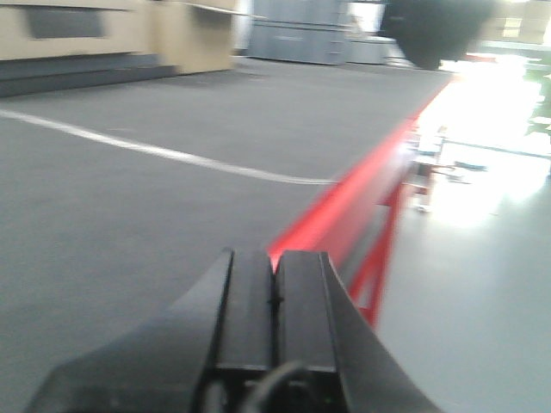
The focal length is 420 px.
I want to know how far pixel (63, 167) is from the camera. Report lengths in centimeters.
about 59.6 cm
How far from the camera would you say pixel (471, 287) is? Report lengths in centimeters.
about 169.3 cm
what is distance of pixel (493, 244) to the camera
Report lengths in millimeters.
about 2032 mm
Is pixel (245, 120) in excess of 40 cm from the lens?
yes
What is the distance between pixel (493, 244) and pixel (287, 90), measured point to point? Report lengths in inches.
about 52.6 in
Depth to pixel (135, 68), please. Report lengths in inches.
about 50.8 in
